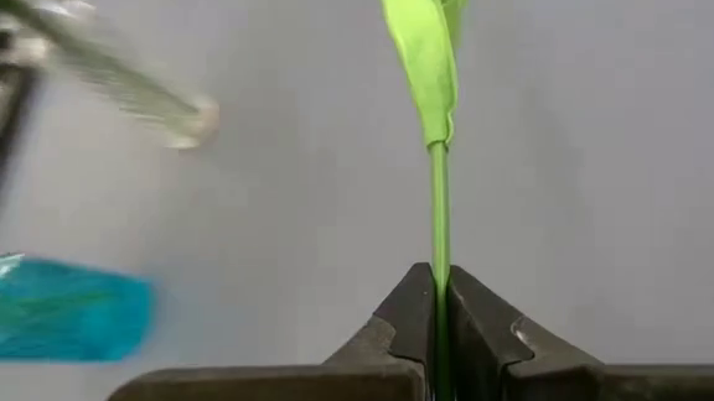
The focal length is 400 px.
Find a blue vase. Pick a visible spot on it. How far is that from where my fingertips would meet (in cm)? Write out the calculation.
Where the fingertips would meet: at (438, 285), depth ≈ 11.0 cm
Blue vase: at (76, 310), depth ≈ 25.5 cm
Forward = object depth − fingertip depth = 25.5 − 11.0 = 14.5 cm
Right of the fingertips ≈ -21.9 cm
Down from the fingertips ≈ 4.2 cm
Total distance = √(forward² + right² + down²) = √(14.5² + (-21.9)² + 4.2²) = 26.6 cm
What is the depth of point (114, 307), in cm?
27.6
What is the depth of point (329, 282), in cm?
24.7
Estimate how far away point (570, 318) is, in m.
0.197
